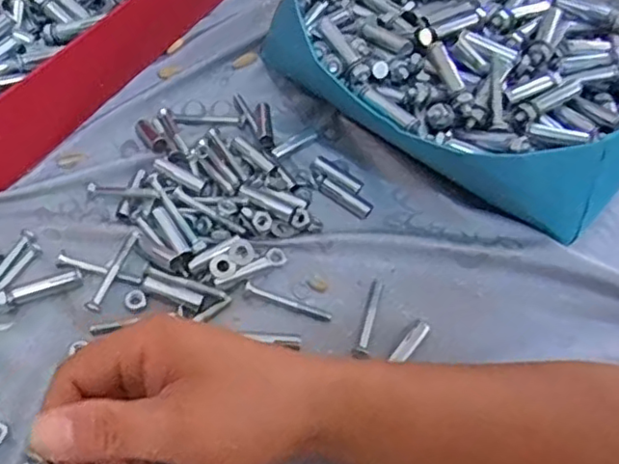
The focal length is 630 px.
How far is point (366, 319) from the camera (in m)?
0.391
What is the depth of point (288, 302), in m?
0.396
